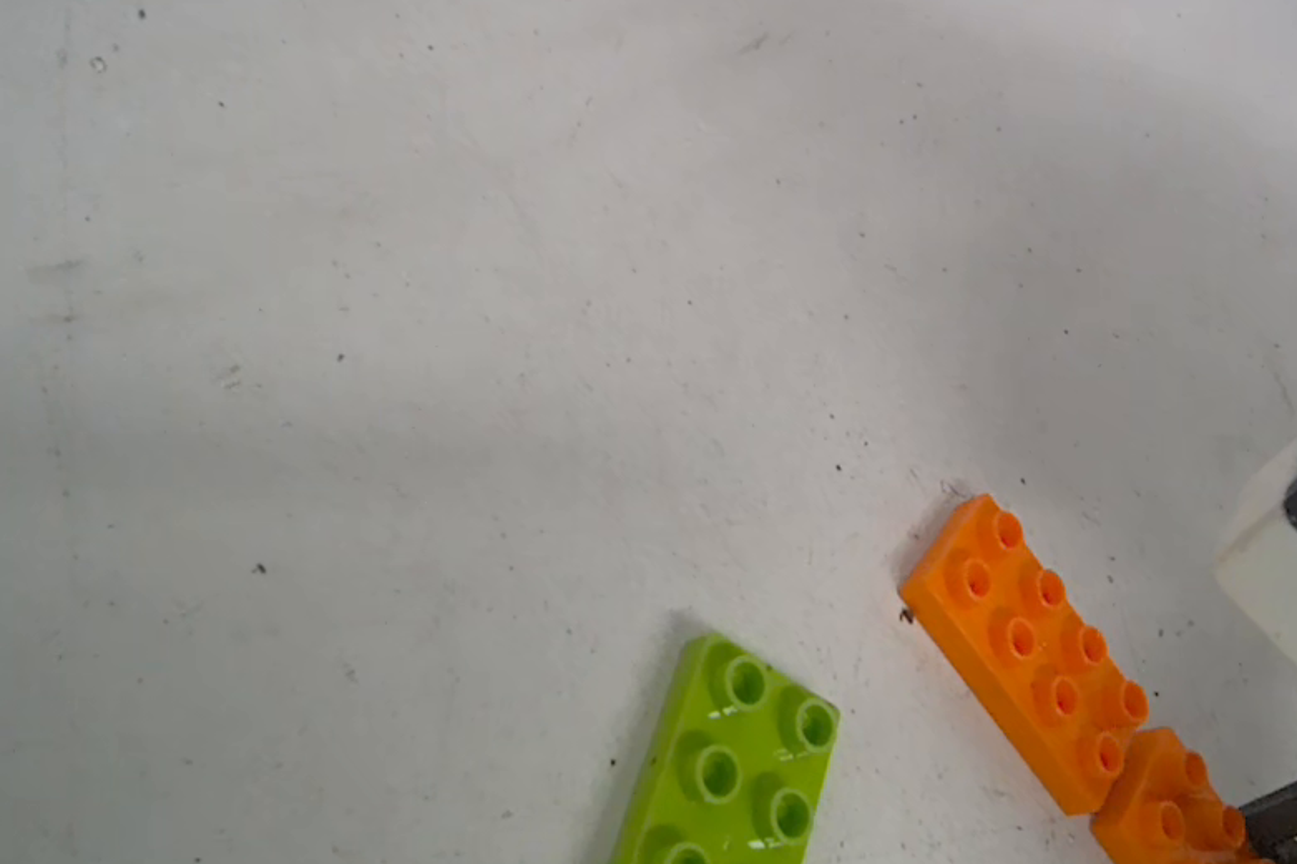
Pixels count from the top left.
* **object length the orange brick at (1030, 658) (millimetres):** 65
